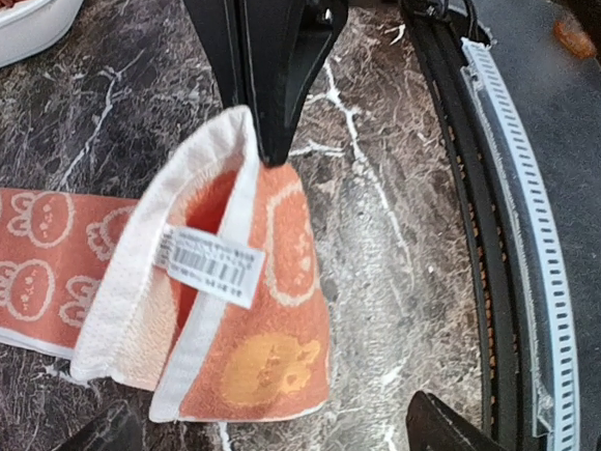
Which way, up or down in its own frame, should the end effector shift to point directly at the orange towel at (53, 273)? down
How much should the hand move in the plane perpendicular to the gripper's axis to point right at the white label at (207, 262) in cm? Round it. 2 cm to the left; 3 cm up
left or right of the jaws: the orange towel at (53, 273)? left
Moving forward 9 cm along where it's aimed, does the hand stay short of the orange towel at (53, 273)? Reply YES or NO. YES
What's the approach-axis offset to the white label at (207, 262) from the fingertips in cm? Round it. approximately 3 cm
